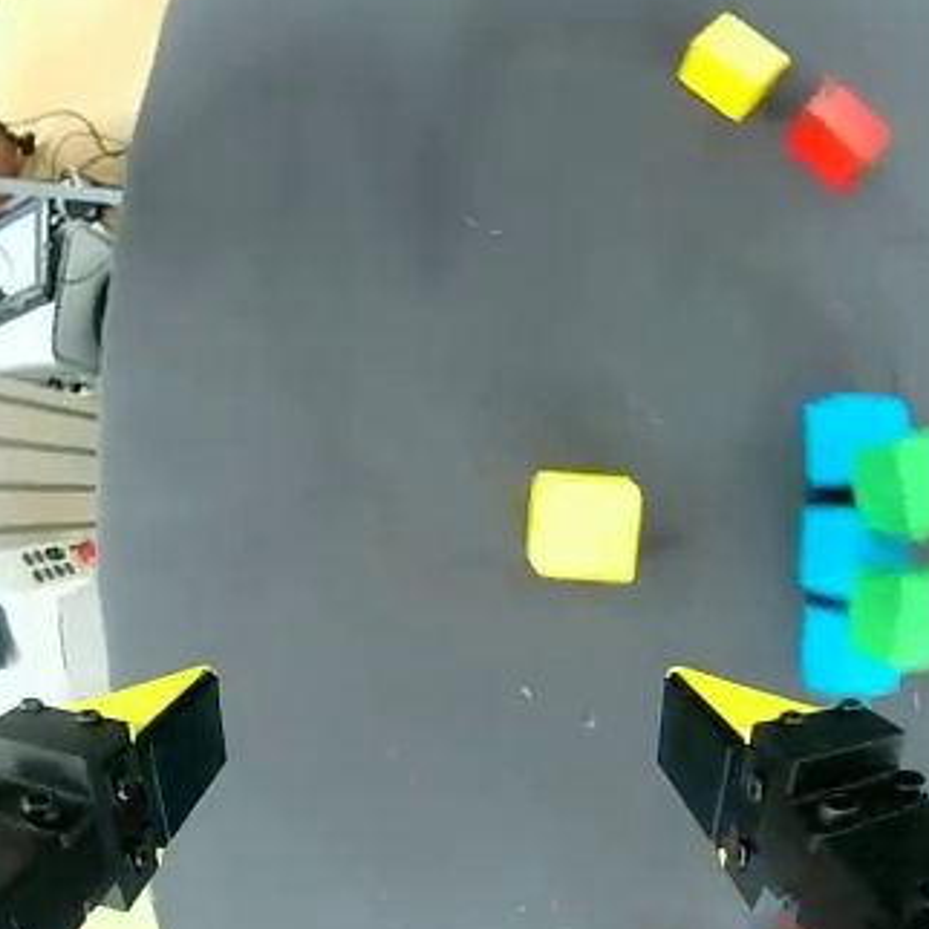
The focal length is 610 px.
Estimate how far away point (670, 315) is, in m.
0.211
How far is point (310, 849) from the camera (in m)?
0.209
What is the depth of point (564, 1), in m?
0.219
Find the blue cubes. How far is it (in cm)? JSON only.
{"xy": [846, 549], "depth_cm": 17.9}
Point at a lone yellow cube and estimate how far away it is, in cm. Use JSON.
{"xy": [587, 523], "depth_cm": 17.9}
